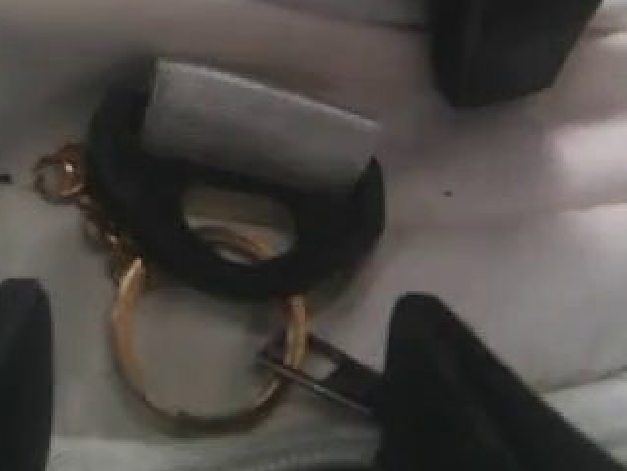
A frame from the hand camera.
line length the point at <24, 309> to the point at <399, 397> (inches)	2
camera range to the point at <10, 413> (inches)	4
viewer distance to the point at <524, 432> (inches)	4
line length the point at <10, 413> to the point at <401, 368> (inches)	2
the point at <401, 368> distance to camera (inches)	5
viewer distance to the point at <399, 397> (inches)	5
